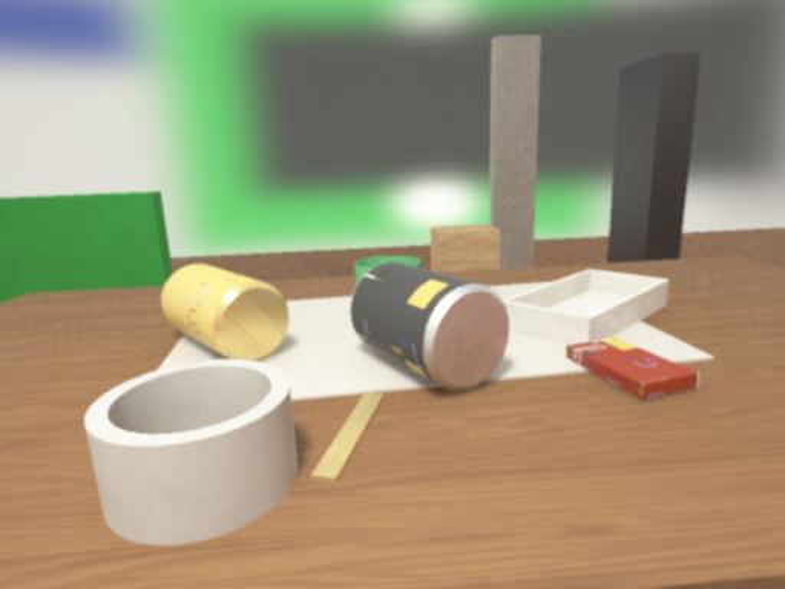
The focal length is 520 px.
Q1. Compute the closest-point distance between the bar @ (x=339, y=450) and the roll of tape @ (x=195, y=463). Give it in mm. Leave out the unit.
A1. 9

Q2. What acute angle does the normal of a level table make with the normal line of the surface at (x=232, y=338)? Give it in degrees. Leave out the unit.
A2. 89

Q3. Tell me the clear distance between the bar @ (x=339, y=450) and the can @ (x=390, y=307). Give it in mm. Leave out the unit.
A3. 27

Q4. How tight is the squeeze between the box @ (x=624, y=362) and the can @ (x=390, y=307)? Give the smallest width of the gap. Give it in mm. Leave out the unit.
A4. 61

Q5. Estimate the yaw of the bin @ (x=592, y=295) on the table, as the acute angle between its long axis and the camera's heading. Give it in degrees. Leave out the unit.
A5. 47

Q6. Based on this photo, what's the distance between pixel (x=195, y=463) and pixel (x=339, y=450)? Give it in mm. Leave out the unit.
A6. 88

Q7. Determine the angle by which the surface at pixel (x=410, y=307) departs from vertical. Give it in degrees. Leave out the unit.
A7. 35

